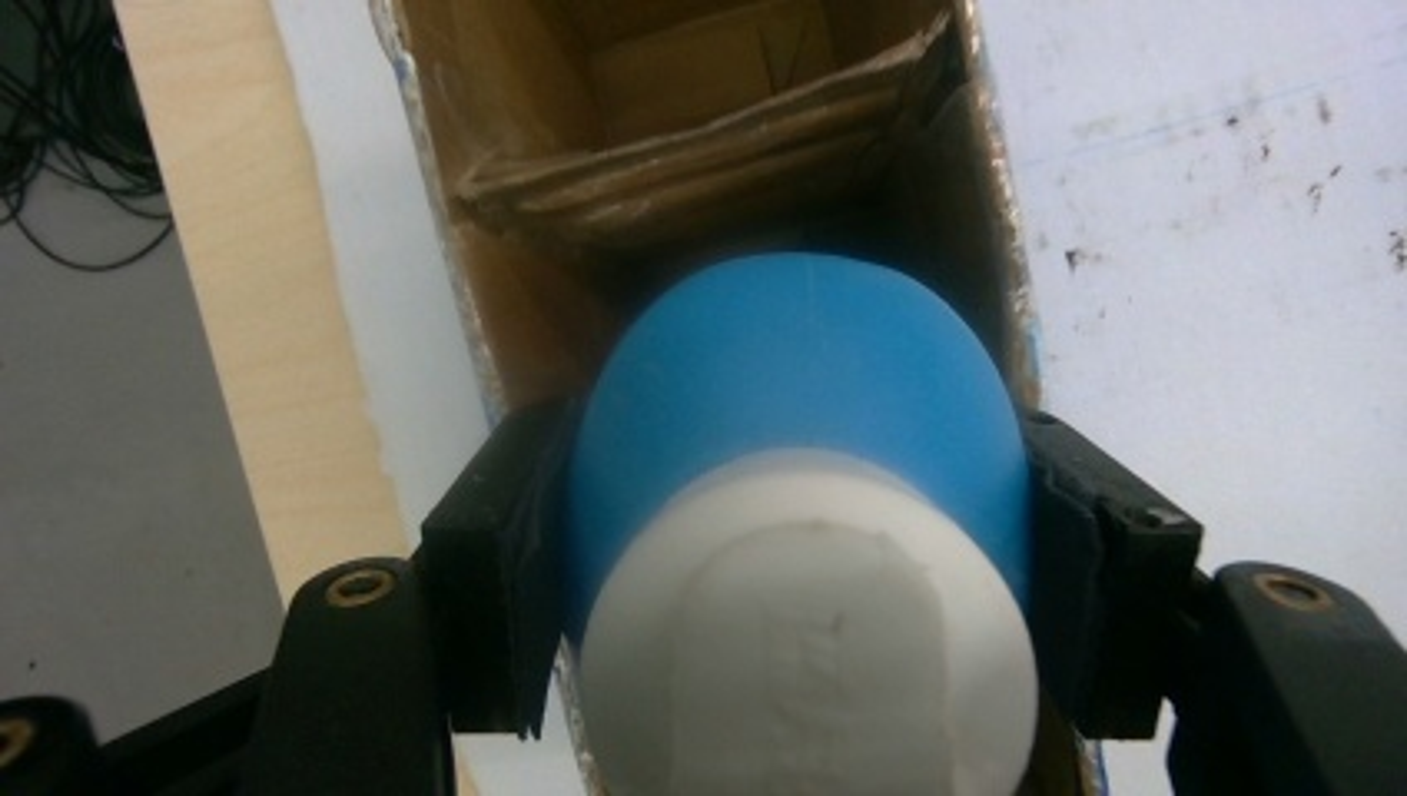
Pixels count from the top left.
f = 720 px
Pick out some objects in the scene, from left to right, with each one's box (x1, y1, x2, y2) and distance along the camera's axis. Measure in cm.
- black cable: [0, 0, 173, 272]; 101.8 cm
- cardboard box: [375, 0, 1032, 408]; 14.0 cm

